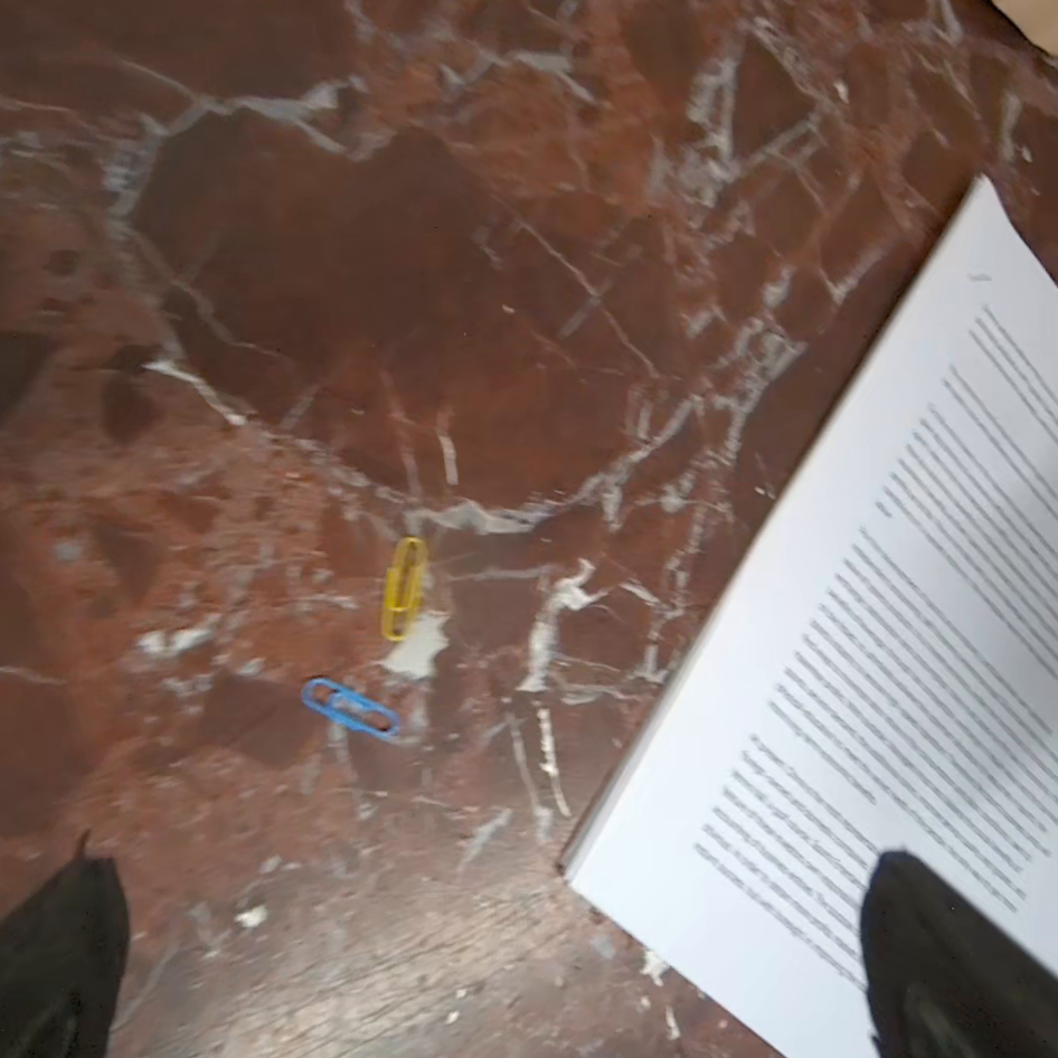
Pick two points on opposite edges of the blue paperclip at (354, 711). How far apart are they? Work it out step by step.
Physical size ≈ 2.9 cm
Endpoints: (305, 686), (398, 733)
Size in pixels = √((398 − 305)² + (733 − 686)²) = 104 px
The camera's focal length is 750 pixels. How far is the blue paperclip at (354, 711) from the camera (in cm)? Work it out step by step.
Distance from the camera = focal length × physical size / size in pixels = 750 × 2.9 / 104 = 20.9 cm
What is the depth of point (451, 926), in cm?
21.8
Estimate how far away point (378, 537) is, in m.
0.218
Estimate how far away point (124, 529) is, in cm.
19.6
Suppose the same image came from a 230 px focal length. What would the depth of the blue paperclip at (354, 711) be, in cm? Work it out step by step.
Distance from the camera = focal length × physical size / size in pixels = 230 × 2.9 / 104 = 6.4 cm
